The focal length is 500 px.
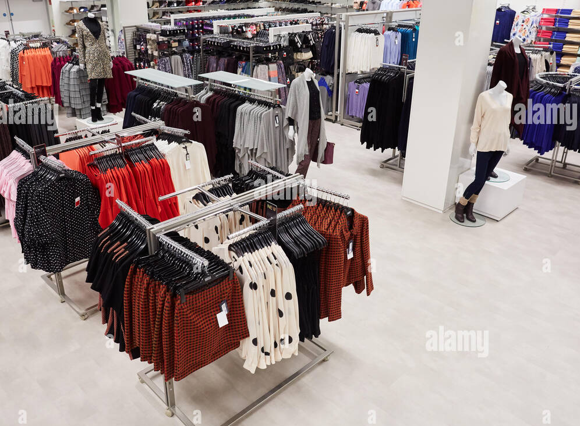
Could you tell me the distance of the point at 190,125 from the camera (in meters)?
5.69

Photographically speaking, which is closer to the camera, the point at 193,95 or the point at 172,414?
the point at 172,414

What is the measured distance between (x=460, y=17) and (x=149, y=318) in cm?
450

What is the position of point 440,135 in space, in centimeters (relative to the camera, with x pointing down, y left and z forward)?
(-90, -176, 587)

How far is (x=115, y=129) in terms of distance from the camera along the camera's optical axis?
7.89 m

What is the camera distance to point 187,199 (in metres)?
4.35

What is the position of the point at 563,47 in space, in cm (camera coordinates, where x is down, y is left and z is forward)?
(-368, -608, 1120)

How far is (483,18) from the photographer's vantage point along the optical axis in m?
5.51

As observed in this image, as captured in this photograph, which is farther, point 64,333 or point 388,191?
point 388,191

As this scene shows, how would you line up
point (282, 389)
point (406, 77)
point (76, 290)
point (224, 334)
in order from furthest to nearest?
point (406, 77), point (76, 290), point (282, 389), point (224, 334)

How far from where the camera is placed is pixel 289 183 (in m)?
3.45

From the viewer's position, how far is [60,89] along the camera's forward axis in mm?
8733

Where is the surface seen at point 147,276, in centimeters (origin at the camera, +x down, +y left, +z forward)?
(35, 79, 275)

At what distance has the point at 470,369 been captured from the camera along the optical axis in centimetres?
378

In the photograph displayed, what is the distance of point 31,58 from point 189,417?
785cm

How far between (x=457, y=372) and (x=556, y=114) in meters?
4.65

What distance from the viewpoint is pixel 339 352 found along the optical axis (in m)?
3.93

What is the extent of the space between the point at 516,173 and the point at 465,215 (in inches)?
70.6

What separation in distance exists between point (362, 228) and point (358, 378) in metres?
1.14

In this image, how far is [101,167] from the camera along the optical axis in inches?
160

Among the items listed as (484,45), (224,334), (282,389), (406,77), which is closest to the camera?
(224,334)

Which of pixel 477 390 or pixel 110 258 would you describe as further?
pixel 477 390

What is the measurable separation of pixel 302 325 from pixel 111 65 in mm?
6657
